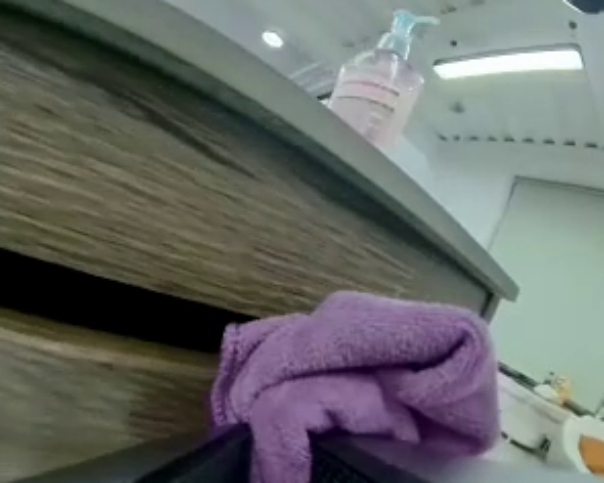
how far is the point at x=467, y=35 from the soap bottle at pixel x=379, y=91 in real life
9.3 ft
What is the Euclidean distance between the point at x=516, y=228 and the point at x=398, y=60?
12.9 ft
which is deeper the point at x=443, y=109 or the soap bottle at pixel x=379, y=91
The point at x=443, y=109
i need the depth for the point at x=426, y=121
13.0 ft
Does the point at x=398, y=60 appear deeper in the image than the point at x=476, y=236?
No
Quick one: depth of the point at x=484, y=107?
10.1 ft
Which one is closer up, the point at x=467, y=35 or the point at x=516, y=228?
The point at x=467, y=35
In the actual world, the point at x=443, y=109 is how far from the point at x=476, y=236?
5.1 ft
